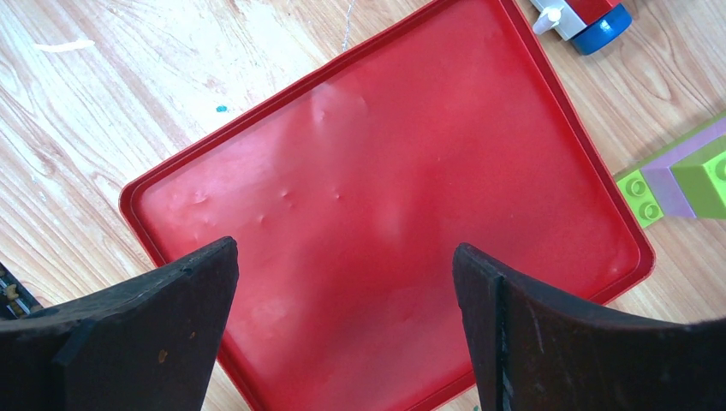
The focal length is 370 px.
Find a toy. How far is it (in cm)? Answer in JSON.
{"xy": [588, 21], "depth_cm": 18.6}
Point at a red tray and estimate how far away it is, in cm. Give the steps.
Pixel: (419, 151)
Edges: (301, 79), (468, 356)
Size in the image = √((468 − 301)² + (356 − 79)²) = 323 px
True size ≈ 18.9 cm
Distance = focal length × true size ÷ size in the image = 370 × 18.9 ÷ 323 = 21.7 cm
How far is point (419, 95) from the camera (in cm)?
21.2
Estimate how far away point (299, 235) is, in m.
0.213
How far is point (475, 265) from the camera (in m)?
0.118
